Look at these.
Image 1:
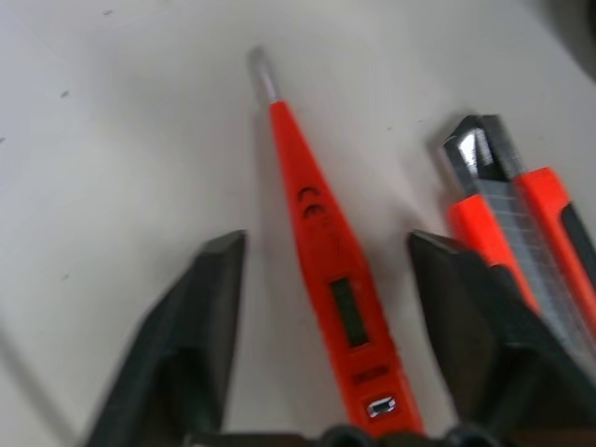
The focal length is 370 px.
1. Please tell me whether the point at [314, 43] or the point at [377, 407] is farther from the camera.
the point at [314, 43]
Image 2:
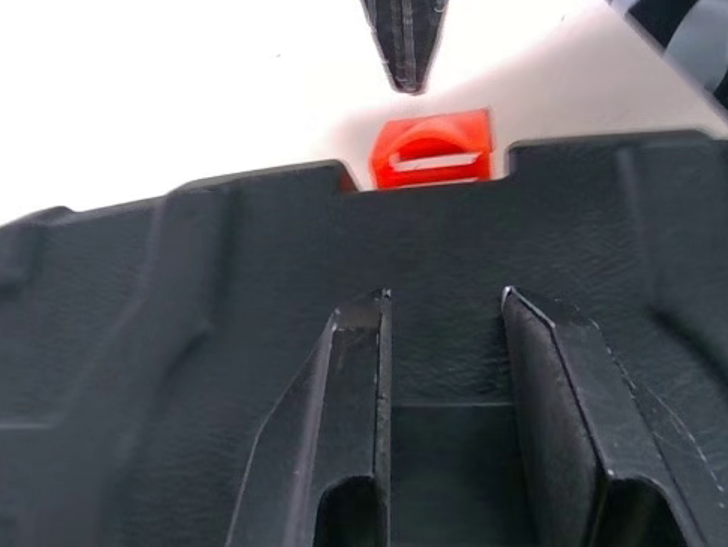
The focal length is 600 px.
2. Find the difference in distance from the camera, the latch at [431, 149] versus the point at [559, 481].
2.4 inches
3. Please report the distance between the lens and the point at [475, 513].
3.1 inches
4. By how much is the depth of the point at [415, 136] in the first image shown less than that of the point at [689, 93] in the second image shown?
2.9 inches
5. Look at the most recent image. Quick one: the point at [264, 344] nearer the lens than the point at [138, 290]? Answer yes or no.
yes
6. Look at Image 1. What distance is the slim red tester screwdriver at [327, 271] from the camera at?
3.7 inches
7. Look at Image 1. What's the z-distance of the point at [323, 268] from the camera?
3.7 inches
